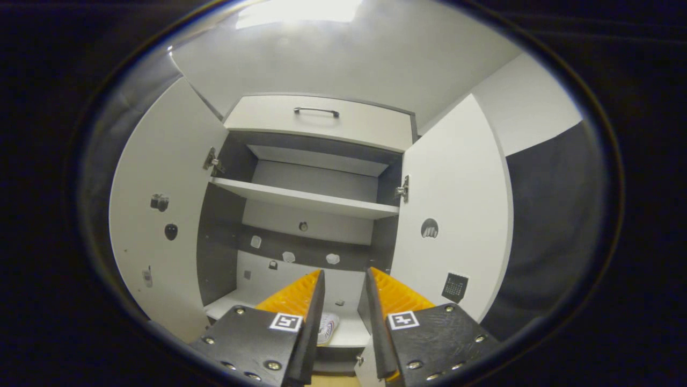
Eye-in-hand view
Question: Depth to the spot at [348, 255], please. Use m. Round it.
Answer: 0.59 meters.

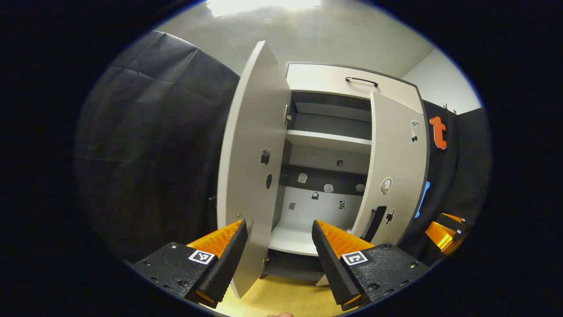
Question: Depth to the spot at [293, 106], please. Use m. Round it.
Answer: 0.55 meters.

